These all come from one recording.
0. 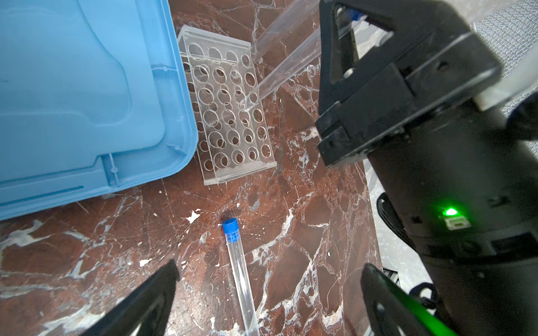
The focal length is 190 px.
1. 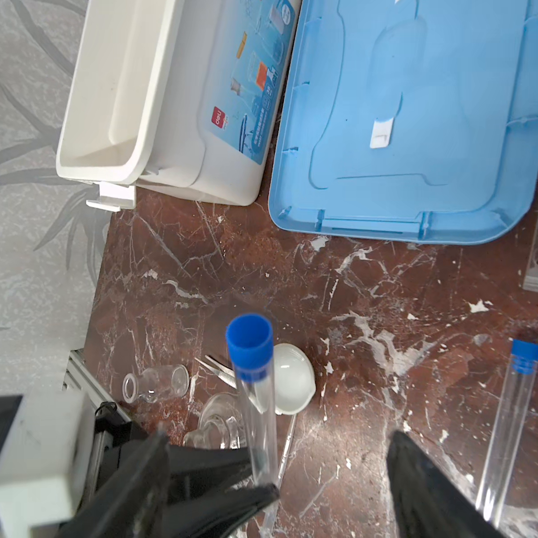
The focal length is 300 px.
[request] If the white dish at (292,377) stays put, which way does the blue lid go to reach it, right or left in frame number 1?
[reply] left
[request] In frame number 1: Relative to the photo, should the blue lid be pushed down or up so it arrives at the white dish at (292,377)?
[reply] down
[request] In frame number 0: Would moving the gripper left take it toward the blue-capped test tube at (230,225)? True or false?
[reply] true
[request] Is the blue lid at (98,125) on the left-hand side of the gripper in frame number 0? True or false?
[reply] true
